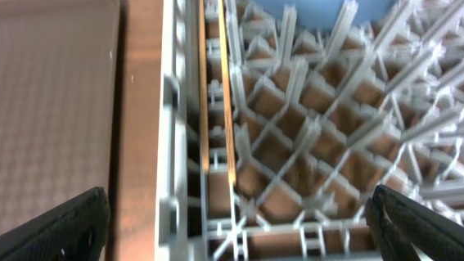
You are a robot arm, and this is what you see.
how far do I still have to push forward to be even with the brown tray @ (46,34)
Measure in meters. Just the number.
0.301

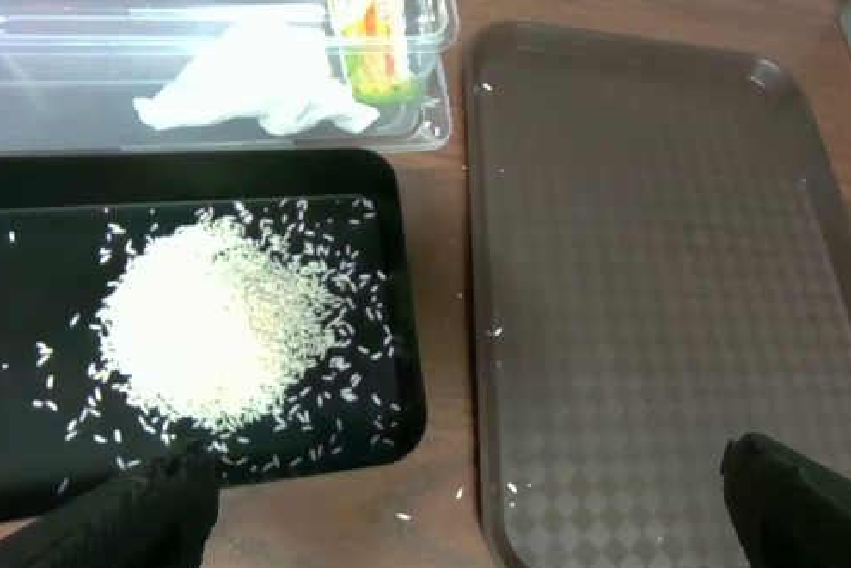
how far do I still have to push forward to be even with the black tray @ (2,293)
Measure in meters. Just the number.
0.198

